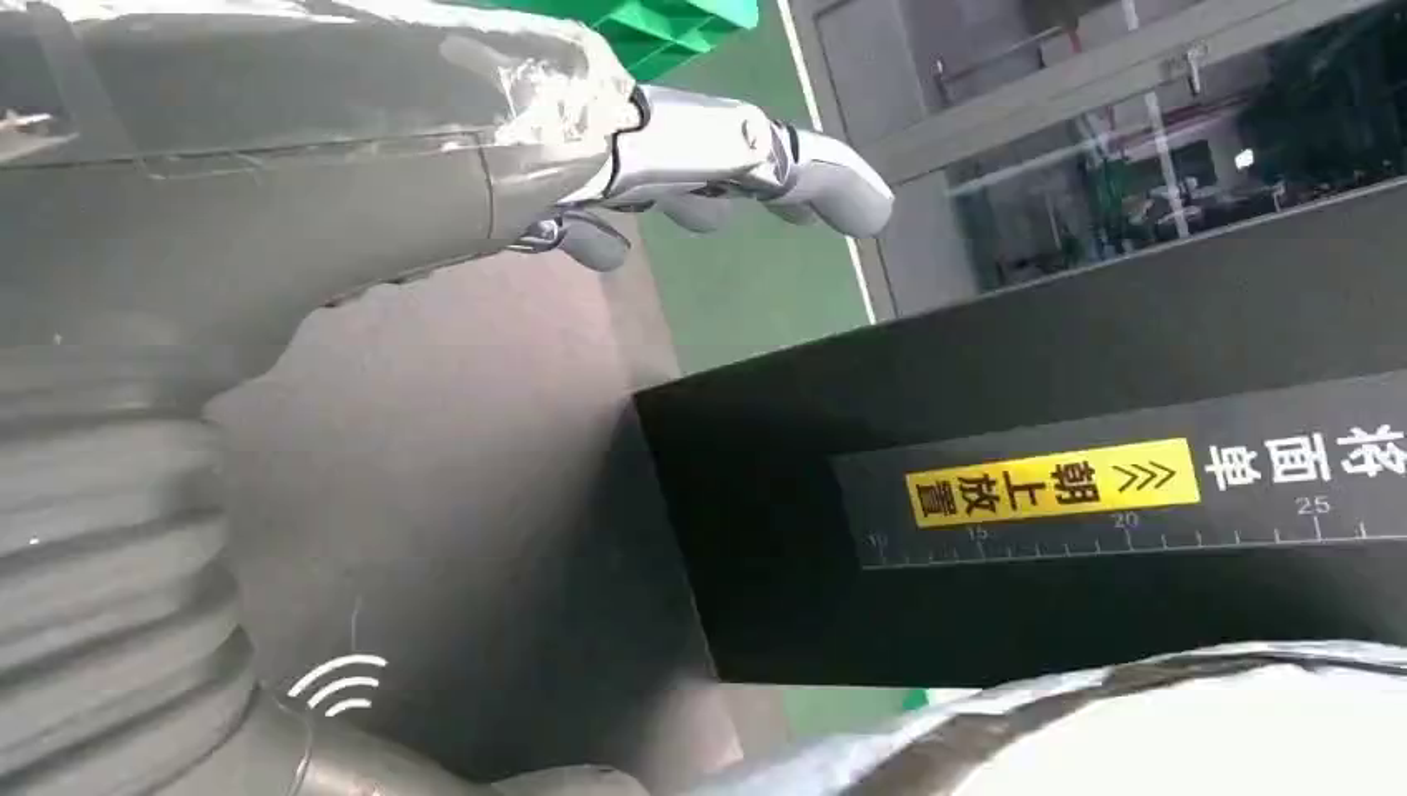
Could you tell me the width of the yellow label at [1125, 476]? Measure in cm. 2.1
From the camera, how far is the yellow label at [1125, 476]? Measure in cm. 22.9
